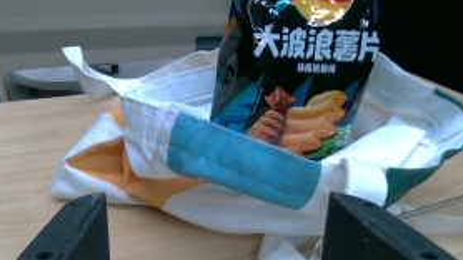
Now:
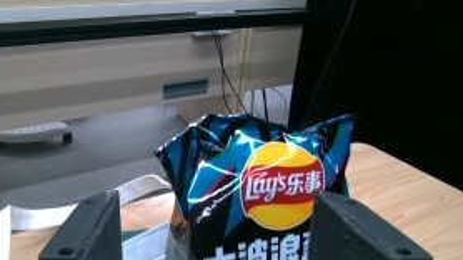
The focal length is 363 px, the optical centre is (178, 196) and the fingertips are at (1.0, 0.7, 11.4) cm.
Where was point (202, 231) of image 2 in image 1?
[255, 9]
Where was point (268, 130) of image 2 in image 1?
out of view
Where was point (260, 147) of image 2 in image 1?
out of view
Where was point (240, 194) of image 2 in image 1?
out of view
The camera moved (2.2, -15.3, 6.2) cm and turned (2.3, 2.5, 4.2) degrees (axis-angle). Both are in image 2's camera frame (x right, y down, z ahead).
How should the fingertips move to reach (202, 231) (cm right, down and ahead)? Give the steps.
Same point in image 1: (255, 9)
Lens distortion: small
Without the rotation = (255, 9) rotated by (-2.3, -2.5, -4.2) degrees = (224, 24)
Parallax in y = 24 - 231 = -207 px
Pixels from centre = 24 - 196 = -172 px
Depth = (focal length × move down - pixels from centre × move ahead) / parallax = (363 × (-15.3) - (-172) × 6.2) / (-207) = (-5553.9 - (-1066.4)) / (-207) = -4487.5 / (-207) = 21.7 cm
Right of the camera = (x - centre x) × depth / focal length = (202 - 178) × 21.7 / 363 = 1.4 cm
Down from the camera = (y - centre y) × depth / focal length = (231 - 196) × 21.7 / 363 = 2.1 cm
From the fingertips = (right, down, depth) - fingertips = (1.4, 2.1, 21.7) - (1.0, 0.7, 11.4) = (0.4, 1.4, 10.3) cm
If I closed now, would that point be between the fingertips? no
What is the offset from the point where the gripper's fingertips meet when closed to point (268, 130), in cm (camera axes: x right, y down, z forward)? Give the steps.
Same point in image 1: out of view, so can't triangulate
Estimated depth ≈ 23.3 cm
Right of the camera = (x - centre x) × depth / focal length = (268 - 178) × 23.3 / 363 = 5.8 cm
Down from the camera = (y - centre y) × depth / focal length = (130 - 196) × 23.3 / 363 = -4.2 cm
From the fingertips = (right, down, depth) - fingertips = (5.8, -4.2, 23.3) - (1.0, 0.7, 11.4) = (4.8, -4.9, 11.9) cm
If I closed now, would that point be between the fingertips? no
